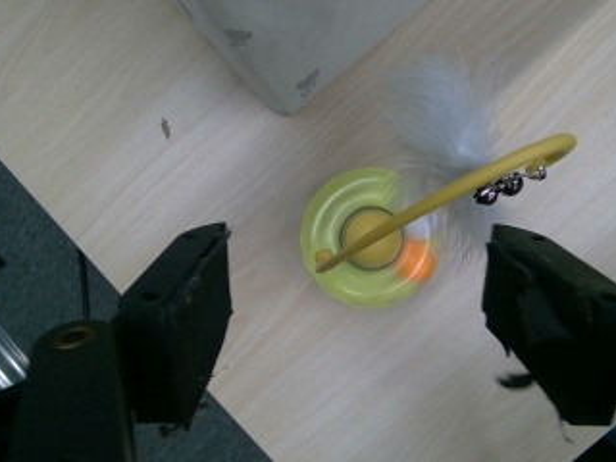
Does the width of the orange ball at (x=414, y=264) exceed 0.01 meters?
yes
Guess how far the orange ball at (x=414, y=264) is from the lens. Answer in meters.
approx. 0.253 meters
